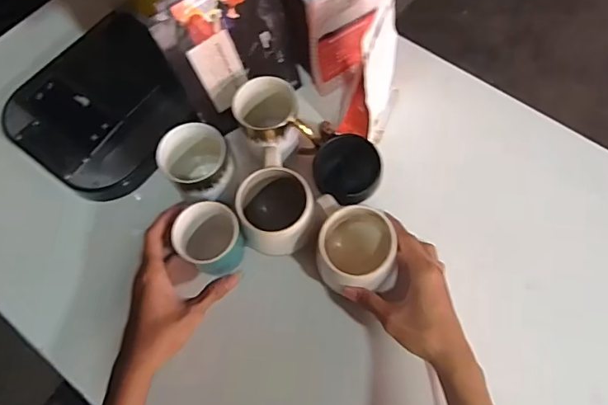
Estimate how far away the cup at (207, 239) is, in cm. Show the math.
Endpoints: (207, 201), (207, 274)
Actual size ≈ 7.8 cm
Size in the image = 274 - 201 = 73 px
Focal length ≈ 480 px
Distance from the camera = focal length · actual size / size in the image = 480 · 7.8 / 73 = 51.3 cm
